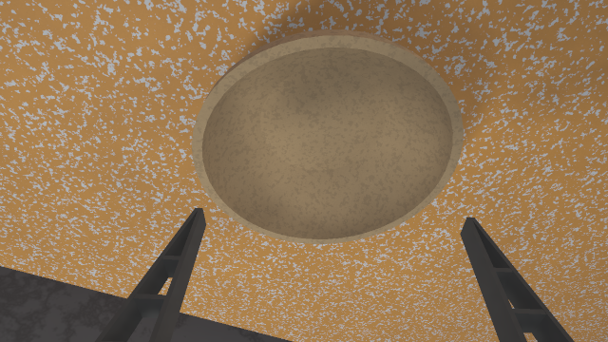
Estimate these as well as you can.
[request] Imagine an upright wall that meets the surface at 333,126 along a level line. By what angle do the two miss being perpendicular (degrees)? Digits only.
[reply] 0
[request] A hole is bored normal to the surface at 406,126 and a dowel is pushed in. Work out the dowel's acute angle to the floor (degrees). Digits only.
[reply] 52
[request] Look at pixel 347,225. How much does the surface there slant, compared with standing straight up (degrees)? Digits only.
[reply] 15
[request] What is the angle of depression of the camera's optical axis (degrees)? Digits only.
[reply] 47
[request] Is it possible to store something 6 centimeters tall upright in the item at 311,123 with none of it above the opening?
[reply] Nope
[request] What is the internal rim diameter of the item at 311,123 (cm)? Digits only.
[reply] 11
